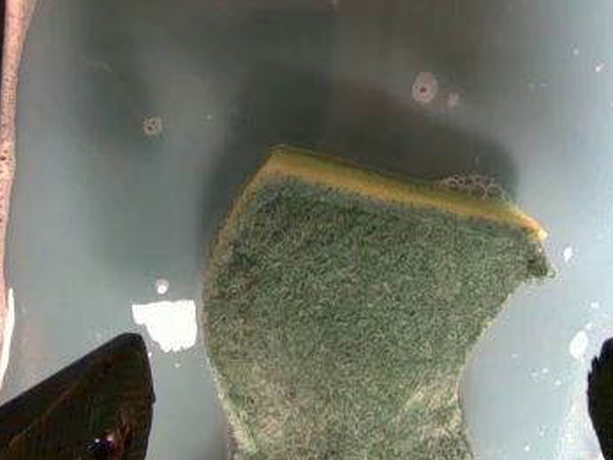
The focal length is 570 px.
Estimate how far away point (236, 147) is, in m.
0.136
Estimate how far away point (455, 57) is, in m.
0.142
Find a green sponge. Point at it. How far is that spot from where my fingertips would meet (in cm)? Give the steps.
Where the fingertips would meet: pixel (367, 368), depth ≈ 9.5 cm
Green sponge: pixel (370, 268), depth ≈ 12.2 cm
Ahead = object depth − fingertip depth = 12.2 − 9.5 = 2.7 cm
Right of the fingertips ≈ 0.0 cm
Down from the fingertips ≈ -1.2 cm
Total distance = √(ahead² + right² + down²) = √(2.7² + 0.0² + (-1.2)²) = 3.0 cm
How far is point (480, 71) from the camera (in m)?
0.143
